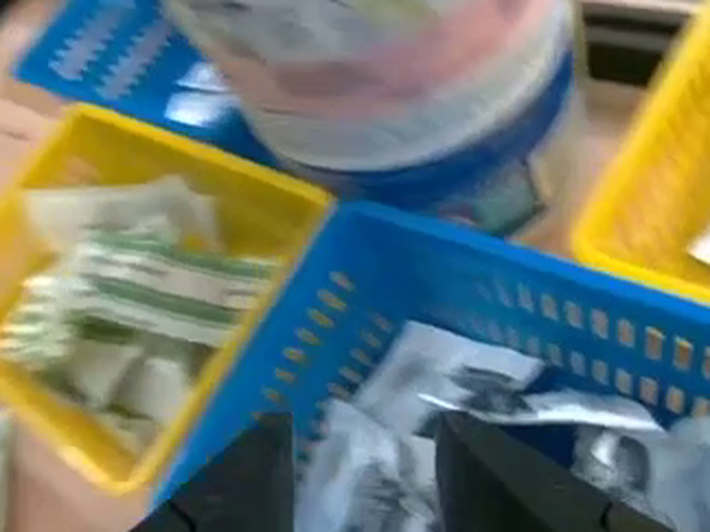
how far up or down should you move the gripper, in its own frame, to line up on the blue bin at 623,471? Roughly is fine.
4 cm down.
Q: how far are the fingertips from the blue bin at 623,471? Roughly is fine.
About 9 cm.
